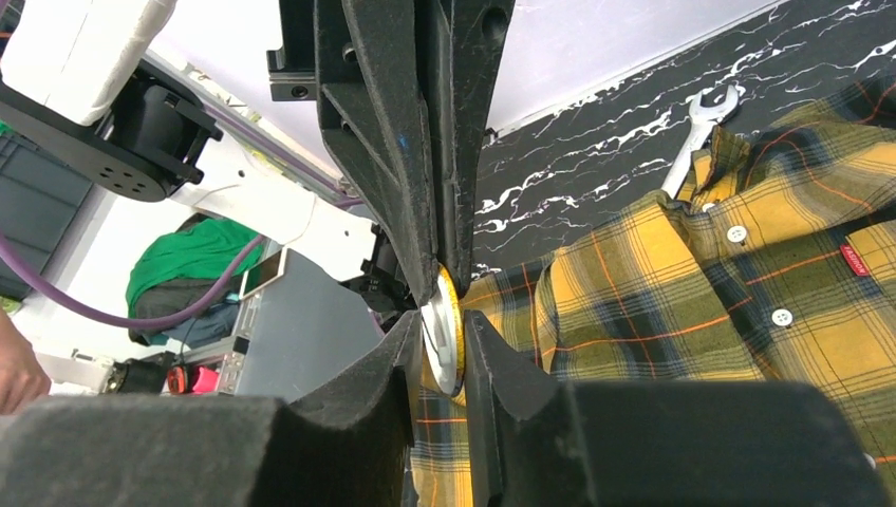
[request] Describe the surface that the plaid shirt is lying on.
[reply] Black marble-patterned surface with white veins
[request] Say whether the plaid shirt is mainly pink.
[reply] No, it isn't.
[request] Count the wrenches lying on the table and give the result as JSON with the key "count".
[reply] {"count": 1}
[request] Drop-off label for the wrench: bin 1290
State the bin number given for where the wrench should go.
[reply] The wrench should go in bin 1290.
